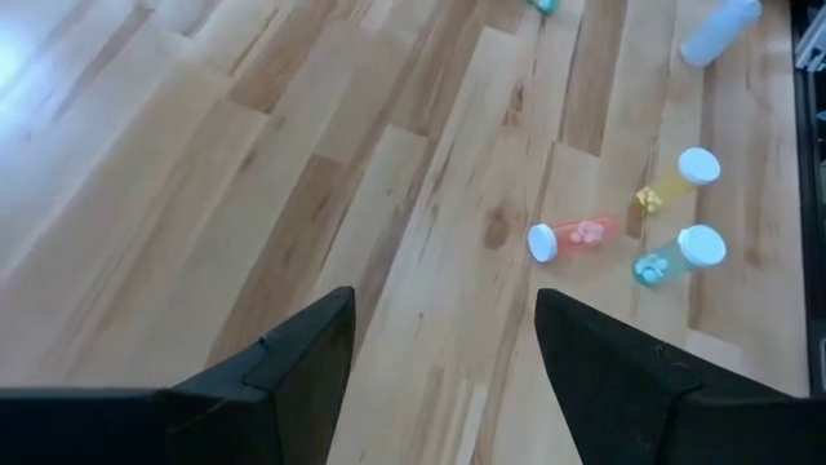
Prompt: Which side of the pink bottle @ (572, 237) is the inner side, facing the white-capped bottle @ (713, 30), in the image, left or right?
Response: right

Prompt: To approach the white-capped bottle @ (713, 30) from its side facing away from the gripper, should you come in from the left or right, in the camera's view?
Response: right

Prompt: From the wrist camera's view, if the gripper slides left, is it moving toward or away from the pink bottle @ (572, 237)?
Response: away from

